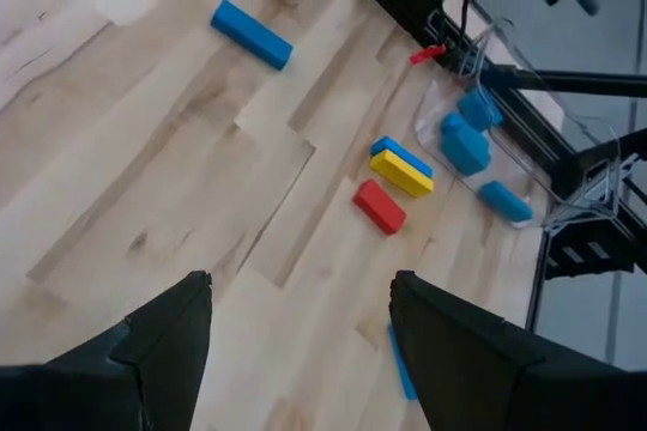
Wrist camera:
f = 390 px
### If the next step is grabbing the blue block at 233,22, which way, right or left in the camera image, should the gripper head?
left

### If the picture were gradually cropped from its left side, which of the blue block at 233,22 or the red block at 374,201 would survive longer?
the red block

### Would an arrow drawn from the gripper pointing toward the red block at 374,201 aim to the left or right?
right

